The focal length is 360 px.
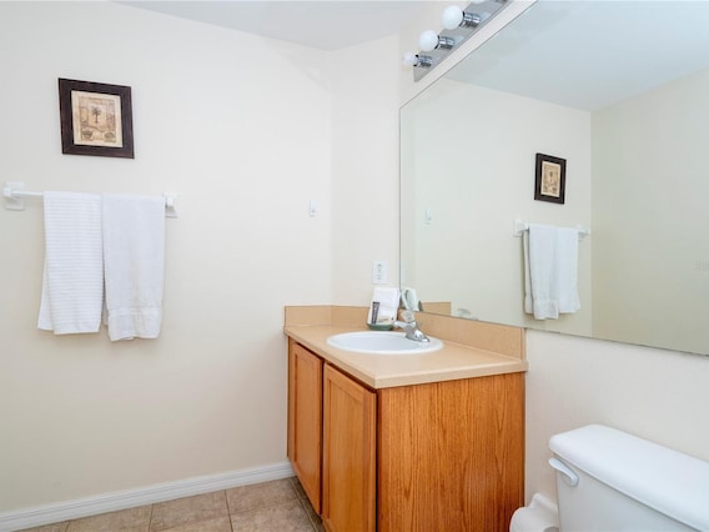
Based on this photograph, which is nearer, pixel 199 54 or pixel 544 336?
pixel 544 336

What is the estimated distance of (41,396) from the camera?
1.51 m

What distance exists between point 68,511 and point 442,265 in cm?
198

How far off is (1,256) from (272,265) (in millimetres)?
1148

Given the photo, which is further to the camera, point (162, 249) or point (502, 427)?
point (162, 249)

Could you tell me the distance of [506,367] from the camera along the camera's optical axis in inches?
46.1

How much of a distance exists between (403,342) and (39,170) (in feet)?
5.77

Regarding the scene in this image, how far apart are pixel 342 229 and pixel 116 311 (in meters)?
1.16

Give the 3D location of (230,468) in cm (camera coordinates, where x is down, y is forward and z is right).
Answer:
(104, 181, -64)

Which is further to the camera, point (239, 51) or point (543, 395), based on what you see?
point (239, 51)

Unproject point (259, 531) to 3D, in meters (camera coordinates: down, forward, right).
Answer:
(1.10, 1.48, -0.40)

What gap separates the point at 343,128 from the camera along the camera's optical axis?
6.60 ft

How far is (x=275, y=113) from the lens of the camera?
1.94 m

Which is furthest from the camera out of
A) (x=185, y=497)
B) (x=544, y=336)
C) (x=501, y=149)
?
(x=185, y=497)

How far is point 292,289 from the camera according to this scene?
1966 mm

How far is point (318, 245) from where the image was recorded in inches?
79.9

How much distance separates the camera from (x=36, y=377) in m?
1.51

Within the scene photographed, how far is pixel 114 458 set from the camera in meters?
1.61

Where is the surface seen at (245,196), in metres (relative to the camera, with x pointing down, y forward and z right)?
(-0.36, 1.86, -0.58)

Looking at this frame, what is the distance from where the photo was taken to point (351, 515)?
3.69ft

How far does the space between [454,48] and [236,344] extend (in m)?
1.69

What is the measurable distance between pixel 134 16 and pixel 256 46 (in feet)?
1.88

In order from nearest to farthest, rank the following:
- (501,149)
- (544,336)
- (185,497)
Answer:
(544,336), (501,149), (185,497)
